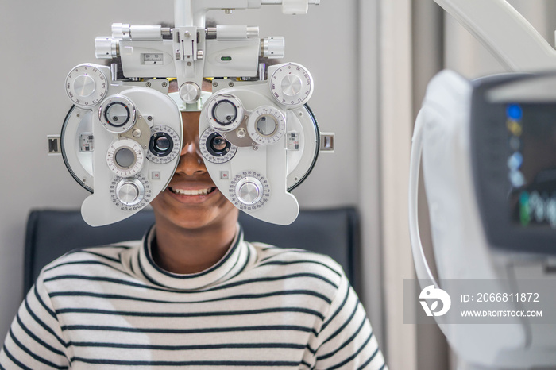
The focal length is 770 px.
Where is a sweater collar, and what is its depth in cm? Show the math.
Location: (198, 278)
Edge pixels: (140, 269), (248, 261)
Size in the image = √((248 - 140)² + (269 - 261)²) = 108 px
Real size ≈ 14.1 cm
Distance = focal length × real size / size in the image = 770 × 14.1 / 108 = 100.5 cm
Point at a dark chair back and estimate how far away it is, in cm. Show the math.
Location: (295, 234)
Edge pixels: (26, 237), (357, 234)
Size in the image = √((357 - 26)² + (237 - 234)²) = 331 px
Real size ≈ 52.8 cm
Distance = focal length × real size / size in the image = 770 × 52.8 / 331 = 122.8 cm
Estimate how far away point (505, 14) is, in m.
0.670
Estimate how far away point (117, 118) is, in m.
0.691
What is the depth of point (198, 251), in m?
1.007
